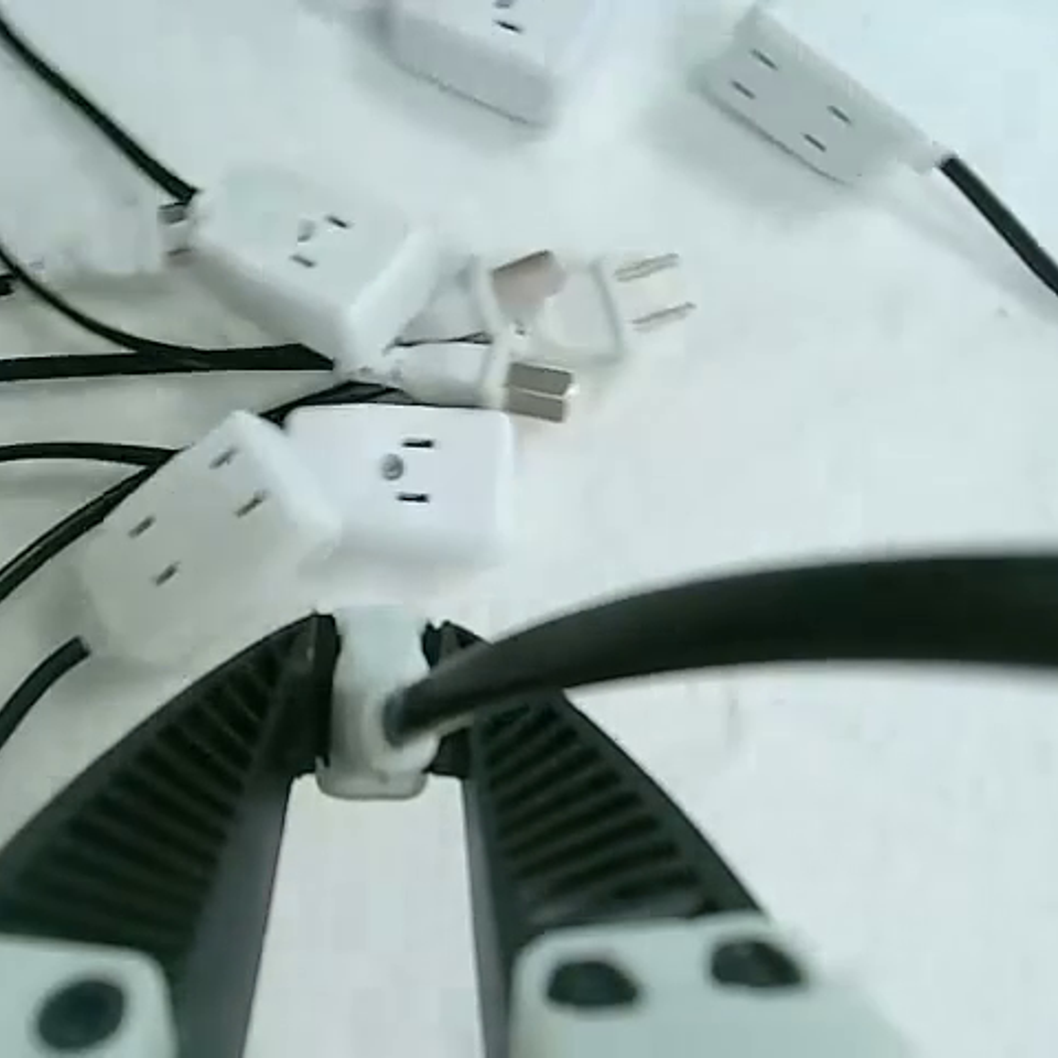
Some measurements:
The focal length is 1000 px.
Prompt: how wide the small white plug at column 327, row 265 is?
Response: About 3.4 centimeters across.

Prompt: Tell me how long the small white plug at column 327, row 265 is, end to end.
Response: It measures roughly 5.5 centimeters.

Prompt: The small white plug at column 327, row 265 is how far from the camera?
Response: It's 20.9 centimeters away.

